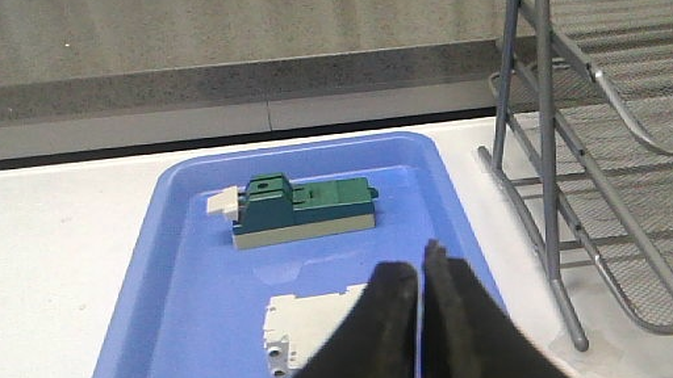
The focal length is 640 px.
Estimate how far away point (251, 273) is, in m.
0.517
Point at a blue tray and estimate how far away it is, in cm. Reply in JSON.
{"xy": [179, 372], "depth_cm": 43.2}
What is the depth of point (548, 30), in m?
0.417
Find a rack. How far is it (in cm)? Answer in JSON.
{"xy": [668, 205], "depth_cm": 54.8}
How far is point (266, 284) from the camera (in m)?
0.505
